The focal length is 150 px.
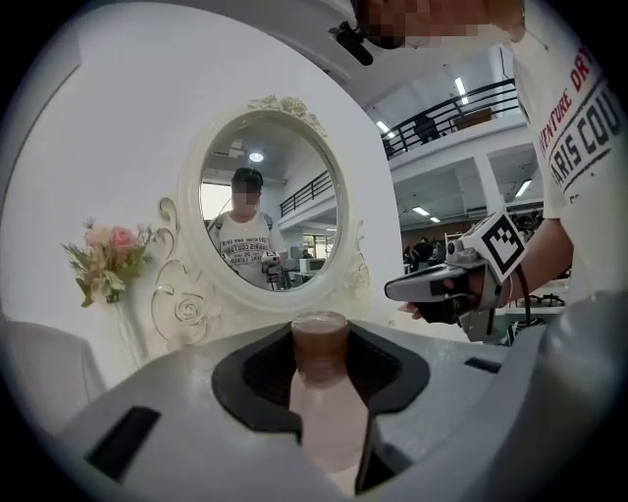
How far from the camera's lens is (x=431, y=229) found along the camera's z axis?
5.19 m

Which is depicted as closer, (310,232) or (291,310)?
(291,310)

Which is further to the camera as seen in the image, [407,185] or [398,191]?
[398,191]

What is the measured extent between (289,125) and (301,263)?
1.611ft

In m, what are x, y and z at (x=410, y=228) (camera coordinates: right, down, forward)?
(3.961, -0.874, 5.506)

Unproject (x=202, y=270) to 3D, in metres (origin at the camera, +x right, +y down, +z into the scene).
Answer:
(-0.228, 0.041, 0.258)

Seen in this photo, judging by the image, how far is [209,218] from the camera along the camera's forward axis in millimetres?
292

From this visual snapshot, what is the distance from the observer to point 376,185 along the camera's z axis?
0.74m

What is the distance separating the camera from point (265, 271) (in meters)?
0.37

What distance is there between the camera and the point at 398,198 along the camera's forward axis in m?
4.05

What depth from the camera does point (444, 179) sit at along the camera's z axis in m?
2.49

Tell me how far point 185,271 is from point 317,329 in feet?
1.00

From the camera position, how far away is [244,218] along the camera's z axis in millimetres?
349

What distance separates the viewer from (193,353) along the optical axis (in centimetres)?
21.4

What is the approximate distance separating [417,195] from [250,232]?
4840mm

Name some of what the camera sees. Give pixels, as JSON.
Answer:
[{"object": "small bottle", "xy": [321, 392]}]

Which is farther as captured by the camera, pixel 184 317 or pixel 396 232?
pixel 396 232

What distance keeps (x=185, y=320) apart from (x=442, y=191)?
5.06 metres
